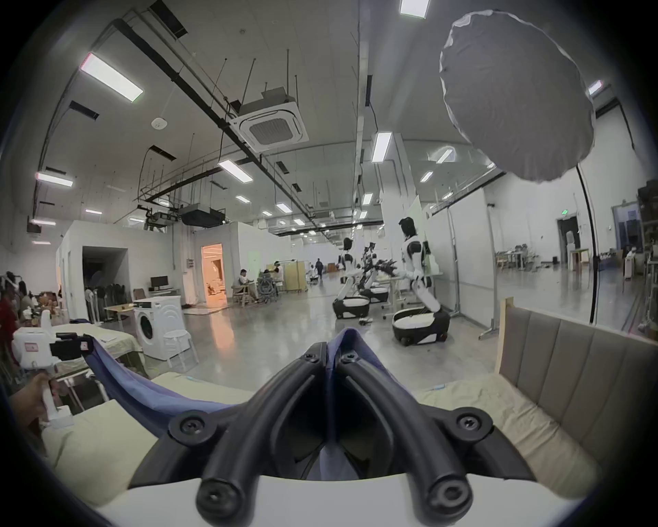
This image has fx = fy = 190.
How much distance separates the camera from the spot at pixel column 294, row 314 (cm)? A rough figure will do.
Around 466 centimeters.
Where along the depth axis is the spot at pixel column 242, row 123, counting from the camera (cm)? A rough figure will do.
Estimated at 225 centimeters.
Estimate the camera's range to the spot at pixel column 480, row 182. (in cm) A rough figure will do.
It's 647 centimeters away.
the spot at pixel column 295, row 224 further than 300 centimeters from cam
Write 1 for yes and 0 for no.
1
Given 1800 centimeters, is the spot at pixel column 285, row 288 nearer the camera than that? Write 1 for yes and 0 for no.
1
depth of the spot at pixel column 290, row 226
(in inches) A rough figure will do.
Maybe 332 inches.
